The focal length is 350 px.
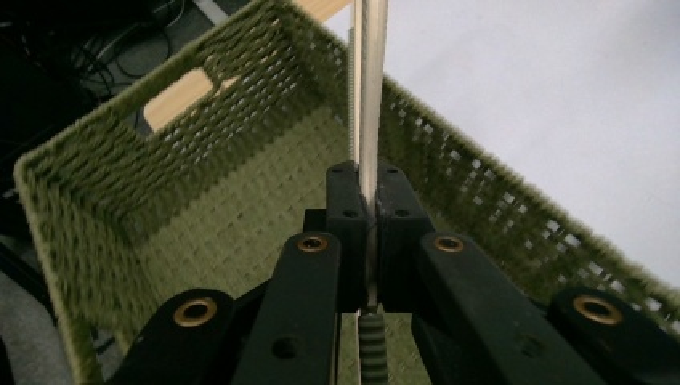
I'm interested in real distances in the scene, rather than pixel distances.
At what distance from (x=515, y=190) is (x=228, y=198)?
26.4 centimetres

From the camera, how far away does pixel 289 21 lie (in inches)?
12.38

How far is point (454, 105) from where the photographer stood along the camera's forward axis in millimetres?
360

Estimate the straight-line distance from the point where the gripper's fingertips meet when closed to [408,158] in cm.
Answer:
18.7

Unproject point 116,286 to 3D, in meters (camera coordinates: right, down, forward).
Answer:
(-0.177, 0.074, 0.272)

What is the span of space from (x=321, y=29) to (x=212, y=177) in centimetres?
18.7

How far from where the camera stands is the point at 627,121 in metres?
0.317

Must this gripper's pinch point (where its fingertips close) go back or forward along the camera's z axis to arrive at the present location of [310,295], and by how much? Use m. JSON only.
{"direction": "back", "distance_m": 0.050}

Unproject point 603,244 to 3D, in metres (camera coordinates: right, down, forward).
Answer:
(0.130, 0.025, 0.170)

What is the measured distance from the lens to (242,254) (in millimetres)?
324

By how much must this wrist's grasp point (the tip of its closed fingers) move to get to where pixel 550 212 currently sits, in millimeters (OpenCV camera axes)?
(101, 8, 70)

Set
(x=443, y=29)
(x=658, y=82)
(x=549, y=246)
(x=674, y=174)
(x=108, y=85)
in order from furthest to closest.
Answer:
1. (x=108, y=85)
2. (x=443, y=29)
3. (x=658, y=82)
4. (x=674, y=174)
5. (x=549, y=246)

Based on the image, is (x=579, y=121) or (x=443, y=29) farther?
(x=443, y=29)

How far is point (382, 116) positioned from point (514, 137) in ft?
0.465

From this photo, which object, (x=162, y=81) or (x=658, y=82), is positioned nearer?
(x=162, y=81)

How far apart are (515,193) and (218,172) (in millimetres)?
286

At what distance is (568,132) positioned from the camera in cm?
32.3

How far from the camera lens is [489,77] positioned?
36.5cm

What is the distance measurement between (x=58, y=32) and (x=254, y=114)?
169.4cm

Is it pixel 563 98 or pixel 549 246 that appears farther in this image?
pixel 563 98

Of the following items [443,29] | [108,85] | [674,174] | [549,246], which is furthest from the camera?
[108,85]

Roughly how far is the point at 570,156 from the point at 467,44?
6.62 inches

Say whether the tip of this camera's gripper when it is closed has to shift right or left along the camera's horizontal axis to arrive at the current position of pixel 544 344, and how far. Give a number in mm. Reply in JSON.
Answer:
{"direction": "right", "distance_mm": 20}

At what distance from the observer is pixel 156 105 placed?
415mm

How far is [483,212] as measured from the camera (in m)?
0.242

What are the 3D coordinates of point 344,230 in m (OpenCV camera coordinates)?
(0.001, 0.009, 0.084)

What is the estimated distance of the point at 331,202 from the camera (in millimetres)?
92
